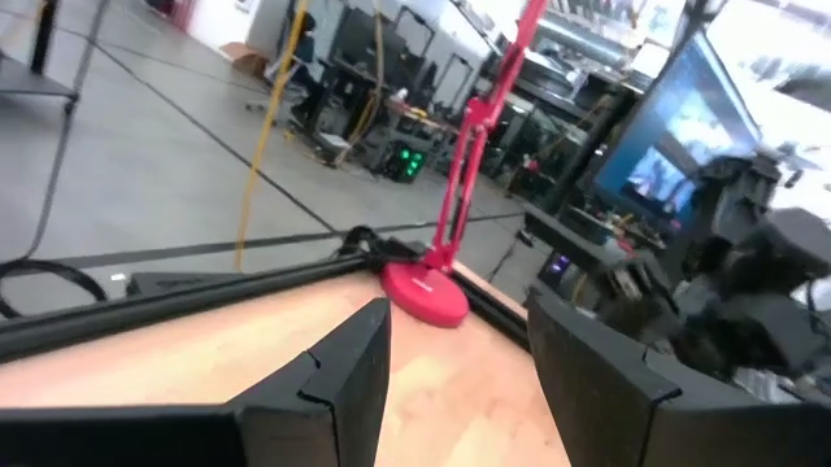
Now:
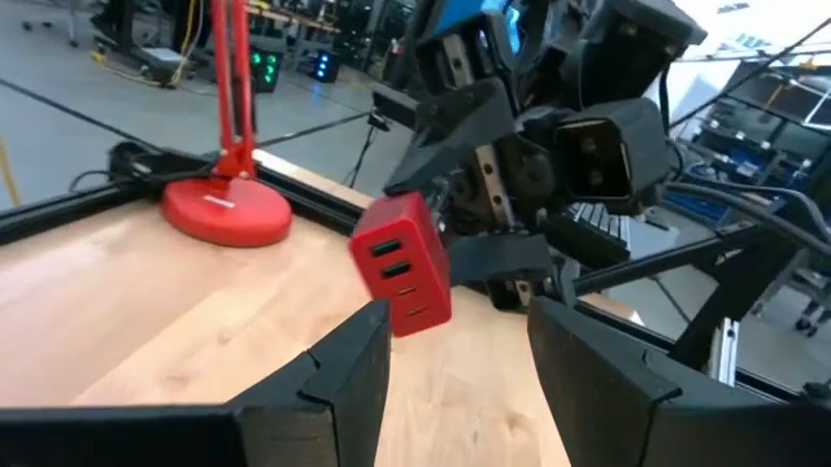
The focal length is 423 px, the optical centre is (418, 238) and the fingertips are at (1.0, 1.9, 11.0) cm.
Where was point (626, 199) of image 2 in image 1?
[786, 369]
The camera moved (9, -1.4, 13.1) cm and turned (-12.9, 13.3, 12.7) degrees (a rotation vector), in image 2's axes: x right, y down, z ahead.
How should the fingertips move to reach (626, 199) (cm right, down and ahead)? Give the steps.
In image 1: (786, 369)
Lens distortion: too large to triangulate
Depth: about 21.6 cm
Right of the camera = (x - centre x) * depth / focal length = (626 - 418) * 21.6 / 423 = 10.6 cm
Down from the camera = (y - centre y) * depth / focal length = (199 - 238) * 21.6 / 423 = -2.0 cm
Offset = (right, down, depth) - fingertips = (10.6, -2.0, 21.6) - (1.0, 1.9, 11.0) = (9.6, -3.9, 10.6) cm
Between the fingers? no
